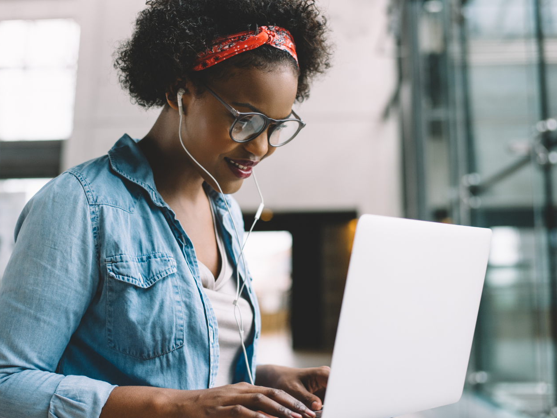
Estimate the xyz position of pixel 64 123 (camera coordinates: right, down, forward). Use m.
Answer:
(-2.08, -0.83, 5.42)

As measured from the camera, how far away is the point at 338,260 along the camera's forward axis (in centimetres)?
1043

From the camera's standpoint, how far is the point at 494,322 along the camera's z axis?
12.8ft

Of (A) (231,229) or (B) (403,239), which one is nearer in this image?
(B) (403,239)

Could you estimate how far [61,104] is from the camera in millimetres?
5370

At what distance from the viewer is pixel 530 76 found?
10.6 ft

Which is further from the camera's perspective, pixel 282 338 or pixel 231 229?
pixel 282 338

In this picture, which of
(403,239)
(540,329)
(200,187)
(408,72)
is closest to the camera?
(403,239)

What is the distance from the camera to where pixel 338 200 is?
5.22m

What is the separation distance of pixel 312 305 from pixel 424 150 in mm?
6179

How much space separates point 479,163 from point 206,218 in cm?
319

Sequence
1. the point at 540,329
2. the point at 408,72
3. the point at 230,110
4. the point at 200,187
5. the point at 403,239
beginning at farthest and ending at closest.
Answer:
the point at 408,72 > the point at 540,329 > the point at 200,187 > the point at 230,110 > the point at 403,239

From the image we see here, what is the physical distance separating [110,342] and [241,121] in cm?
39

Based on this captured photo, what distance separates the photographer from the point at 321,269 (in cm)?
1051

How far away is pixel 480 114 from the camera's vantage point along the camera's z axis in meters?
3.90

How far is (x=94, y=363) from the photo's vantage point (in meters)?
0.82

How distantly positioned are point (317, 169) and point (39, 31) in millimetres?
3254

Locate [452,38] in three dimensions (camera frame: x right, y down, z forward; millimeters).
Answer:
(1198, -1178, 4091)

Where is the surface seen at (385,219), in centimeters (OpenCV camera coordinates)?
(12, 1, 67)

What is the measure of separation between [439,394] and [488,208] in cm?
317

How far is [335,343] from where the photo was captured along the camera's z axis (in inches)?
24.4

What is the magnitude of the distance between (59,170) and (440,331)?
17.4 ft

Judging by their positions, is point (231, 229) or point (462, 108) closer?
point (231, 229)
